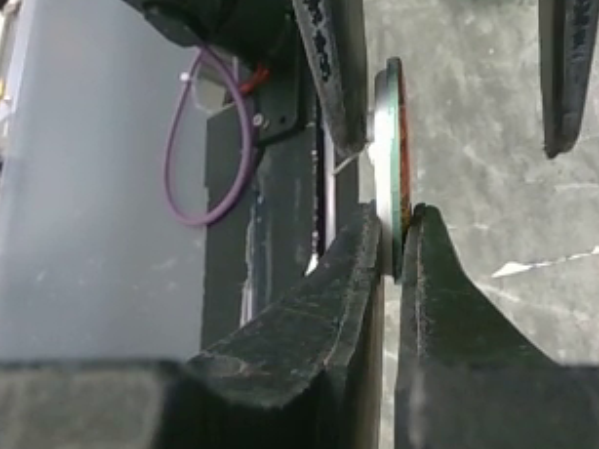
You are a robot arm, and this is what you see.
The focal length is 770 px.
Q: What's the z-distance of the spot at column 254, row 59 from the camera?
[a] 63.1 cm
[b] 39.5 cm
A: a
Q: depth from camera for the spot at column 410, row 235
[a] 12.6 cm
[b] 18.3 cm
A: a
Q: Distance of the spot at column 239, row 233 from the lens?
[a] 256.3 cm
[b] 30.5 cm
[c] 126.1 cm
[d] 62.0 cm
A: d
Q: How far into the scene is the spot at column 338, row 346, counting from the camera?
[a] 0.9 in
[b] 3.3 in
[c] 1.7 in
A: b
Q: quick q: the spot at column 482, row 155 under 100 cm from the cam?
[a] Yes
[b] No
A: a
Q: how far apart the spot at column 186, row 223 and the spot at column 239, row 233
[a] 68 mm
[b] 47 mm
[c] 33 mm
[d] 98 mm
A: a
